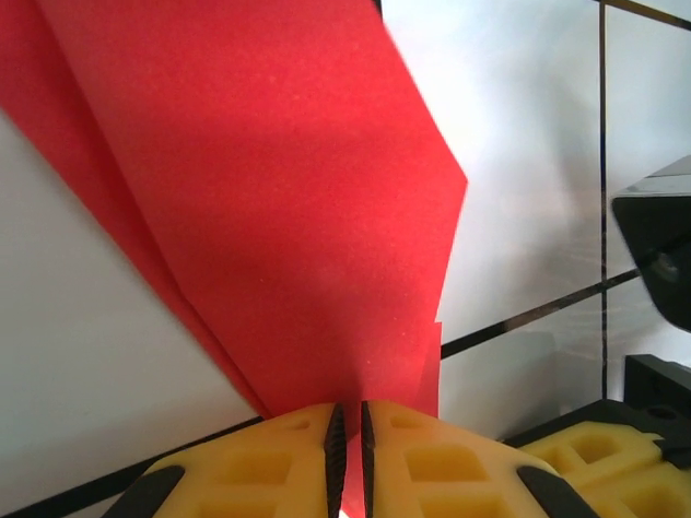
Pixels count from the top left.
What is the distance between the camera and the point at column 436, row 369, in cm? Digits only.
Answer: 11.1
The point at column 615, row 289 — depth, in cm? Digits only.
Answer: 16.6
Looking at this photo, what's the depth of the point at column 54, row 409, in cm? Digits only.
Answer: 6.5
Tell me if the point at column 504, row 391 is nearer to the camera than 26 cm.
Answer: yes
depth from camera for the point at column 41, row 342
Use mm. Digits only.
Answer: 64
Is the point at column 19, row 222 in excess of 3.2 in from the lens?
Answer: no
